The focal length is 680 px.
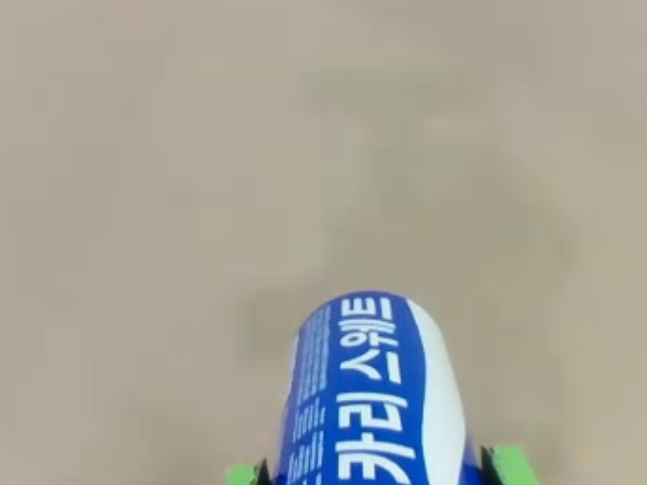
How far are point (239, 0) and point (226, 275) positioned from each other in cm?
14.1

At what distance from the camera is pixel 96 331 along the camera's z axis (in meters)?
0.346

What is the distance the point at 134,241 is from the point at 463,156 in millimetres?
172

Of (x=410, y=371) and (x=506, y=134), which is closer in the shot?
(x=410, y=371)

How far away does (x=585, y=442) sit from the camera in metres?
0.334

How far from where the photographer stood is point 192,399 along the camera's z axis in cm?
34.5

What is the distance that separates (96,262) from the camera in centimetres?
34.4

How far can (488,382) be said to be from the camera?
0.335 m

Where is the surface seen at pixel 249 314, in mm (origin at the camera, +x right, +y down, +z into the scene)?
(-38, 36, 341)

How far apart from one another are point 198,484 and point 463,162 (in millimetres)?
219

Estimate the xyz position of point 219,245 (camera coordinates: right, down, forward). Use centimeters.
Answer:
(-5.3, 0.1, 34.0)

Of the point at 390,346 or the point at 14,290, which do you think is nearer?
the point at 390,346

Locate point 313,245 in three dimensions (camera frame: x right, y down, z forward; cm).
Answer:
(-0.5, 0.1, 33.7)

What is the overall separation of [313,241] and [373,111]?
7.1 cm

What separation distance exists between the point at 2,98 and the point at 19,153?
0.033 m

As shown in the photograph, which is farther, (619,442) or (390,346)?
(619,442)

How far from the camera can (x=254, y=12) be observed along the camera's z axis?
333mm

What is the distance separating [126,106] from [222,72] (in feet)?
0.174

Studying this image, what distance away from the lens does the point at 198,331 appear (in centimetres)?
34.2

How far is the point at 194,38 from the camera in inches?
13.20

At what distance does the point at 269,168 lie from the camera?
13.25 inches
